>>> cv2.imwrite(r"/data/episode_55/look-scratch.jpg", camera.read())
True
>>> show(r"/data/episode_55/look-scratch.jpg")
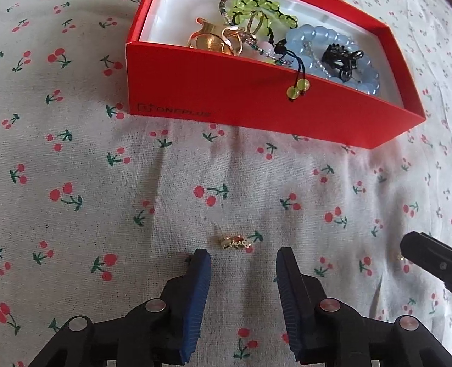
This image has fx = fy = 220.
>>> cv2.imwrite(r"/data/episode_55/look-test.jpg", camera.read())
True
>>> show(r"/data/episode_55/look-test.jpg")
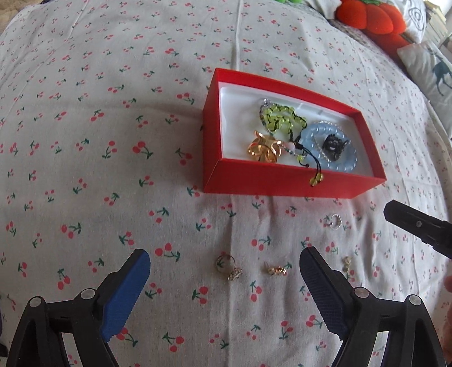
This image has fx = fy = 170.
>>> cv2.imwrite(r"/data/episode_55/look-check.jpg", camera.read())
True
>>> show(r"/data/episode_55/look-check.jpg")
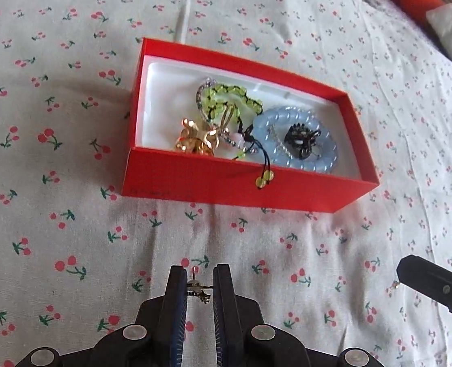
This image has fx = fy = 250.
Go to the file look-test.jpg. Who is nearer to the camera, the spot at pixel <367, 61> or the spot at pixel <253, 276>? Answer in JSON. {"result": "spot at pixel <253, 276>"}
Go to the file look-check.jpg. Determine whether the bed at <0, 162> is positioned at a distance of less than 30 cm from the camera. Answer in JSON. {"result": true}
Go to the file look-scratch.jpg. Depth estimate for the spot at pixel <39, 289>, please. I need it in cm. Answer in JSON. {"result_cm": 9.8}
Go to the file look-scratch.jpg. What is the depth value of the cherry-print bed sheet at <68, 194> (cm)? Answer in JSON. {"result_cm": 11.5}
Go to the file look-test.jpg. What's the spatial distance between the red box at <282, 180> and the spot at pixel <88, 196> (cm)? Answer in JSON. {"result_cm": 15.6}
